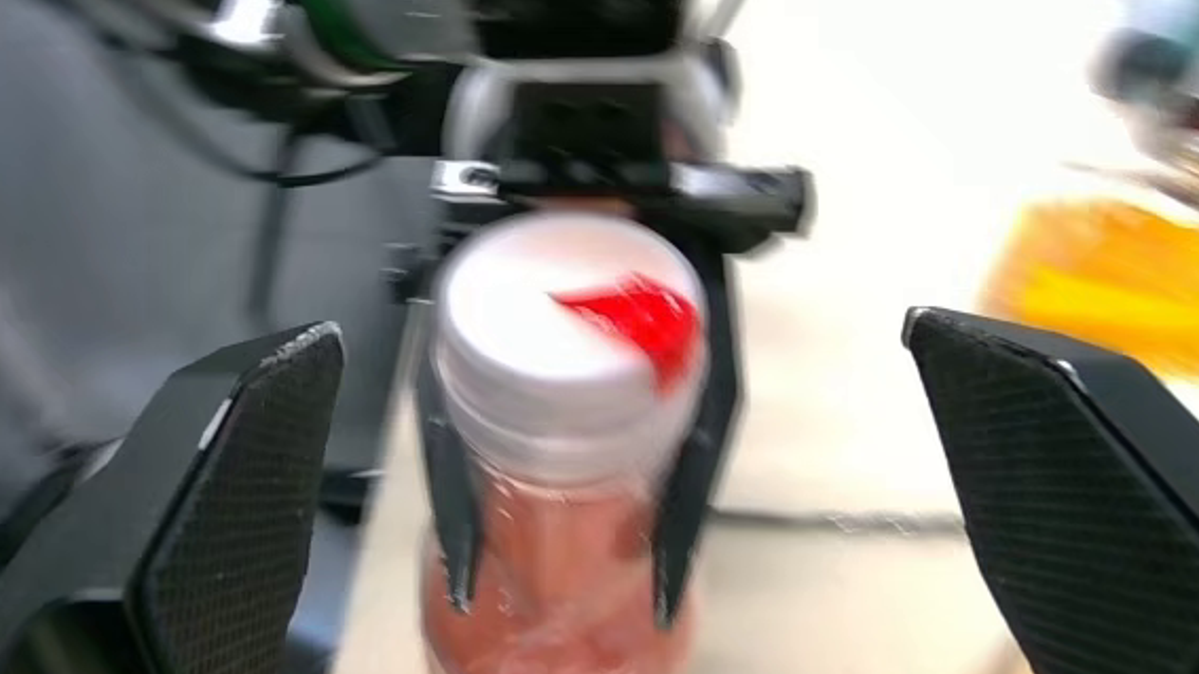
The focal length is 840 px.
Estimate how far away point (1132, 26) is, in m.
0.509
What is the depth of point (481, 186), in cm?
17.3
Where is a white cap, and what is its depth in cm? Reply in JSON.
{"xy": [555, 398], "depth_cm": 10.3}
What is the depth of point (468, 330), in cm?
10.7
